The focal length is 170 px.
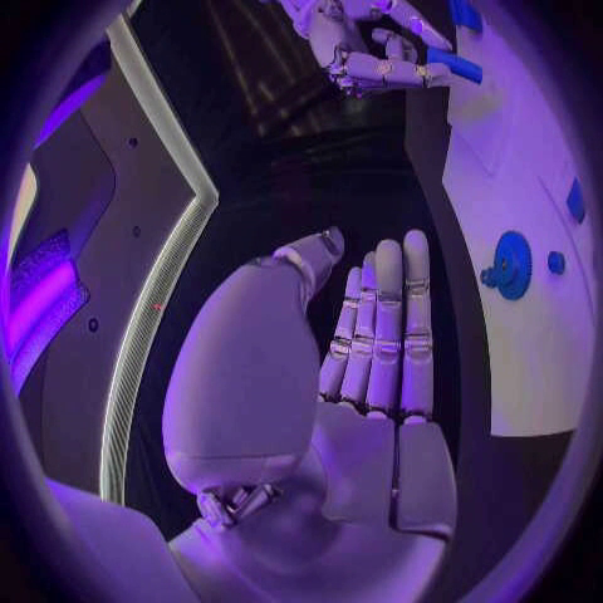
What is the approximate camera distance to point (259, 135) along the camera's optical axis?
3.414 feet

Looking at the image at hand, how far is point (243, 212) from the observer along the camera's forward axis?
3.763 ft

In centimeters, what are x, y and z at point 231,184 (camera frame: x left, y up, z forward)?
(66.7, 87.1, 134.9)

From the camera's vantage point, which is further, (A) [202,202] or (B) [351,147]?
(A) [202,202]

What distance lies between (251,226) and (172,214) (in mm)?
810

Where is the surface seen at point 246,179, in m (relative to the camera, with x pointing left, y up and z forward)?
(0.506, 0.872, 1.313)

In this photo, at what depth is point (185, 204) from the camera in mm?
1179

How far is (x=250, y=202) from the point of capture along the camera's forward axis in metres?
1.151

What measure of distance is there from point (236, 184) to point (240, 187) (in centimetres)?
11.5

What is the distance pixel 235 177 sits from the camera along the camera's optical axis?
130.2 cm

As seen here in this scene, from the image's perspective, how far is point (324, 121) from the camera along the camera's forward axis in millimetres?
892

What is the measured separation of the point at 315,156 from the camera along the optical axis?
1036mm

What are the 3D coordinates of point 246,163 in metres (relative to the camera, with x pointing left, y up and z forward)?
(0.482, 0.934, 1.213)

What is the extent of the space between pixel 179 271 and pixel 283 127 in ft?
4.229

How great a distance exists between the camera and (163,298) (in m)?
1.203

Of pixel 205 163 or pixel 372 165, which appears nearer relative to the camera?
pixel 372 165

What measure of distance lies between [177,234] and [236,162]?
2.338 feet

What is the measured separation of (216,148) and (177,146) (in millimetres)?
343

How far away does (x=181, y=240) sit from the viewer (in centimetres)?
122.4

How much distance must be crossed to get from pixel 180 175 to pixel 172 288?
79.7cm

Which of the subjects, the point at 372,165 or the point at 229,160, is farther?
the point at 229,160
